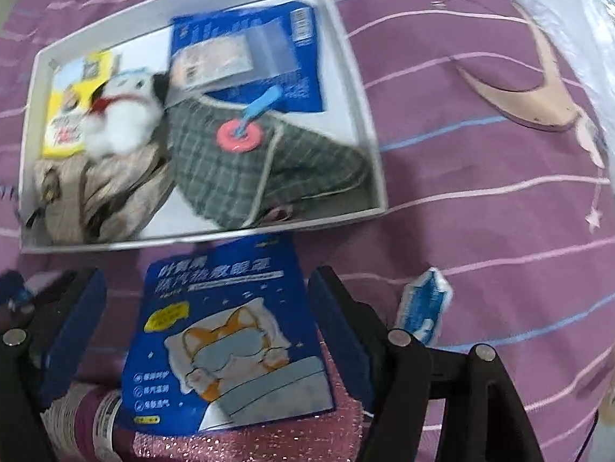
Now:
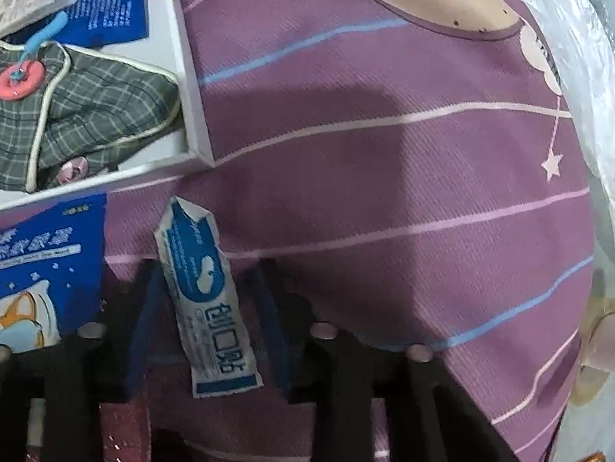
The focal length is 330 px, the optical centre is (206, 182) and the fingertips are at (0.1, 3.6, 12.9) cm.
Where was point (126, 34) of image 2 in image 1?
[307, 105]
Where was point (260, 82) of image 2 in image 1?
[413, 157]
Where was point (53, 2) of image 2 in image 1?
[252, 70]
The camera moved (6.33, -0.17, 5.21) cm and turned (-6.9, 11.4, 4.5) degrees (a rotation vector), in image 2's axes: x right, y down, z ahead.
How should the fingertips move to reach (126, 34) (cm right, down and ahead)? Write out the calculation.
Match in image 1: (307, 105)
Lens distortion: too large to triangulate
Depth ≈ 15.8 cm
Right of the camera ≈ -4.2 cm
Down from the camera ≈ -7.8 cm
From the fingertips = (right, down, depth) − fingertips = (-4.2, -7.8, 15.8) − (0.1, 3.6, 12.9) = (-4.3, -11.4, 2.9) cm
Would closing now pinch that exact spot? no
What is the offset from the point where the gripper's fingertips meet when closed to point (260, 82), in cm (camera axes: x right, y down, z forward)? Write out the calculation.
Match in image 1: (413, 157)
Lens distortion: too large to triangulate
Depth ≈ 13.6 cm
Right of the camera ≈ 2.3 cm
Down from the camera ≈ -4.3 cm
From the fingertips = (right, down, depth) − fingertips = (2.3, -4.3, 13.6) − (0.1, 3.6, 12.9) = (2.2, -7.9, 0.7) cm
Would closing now pinch that exact spot? no
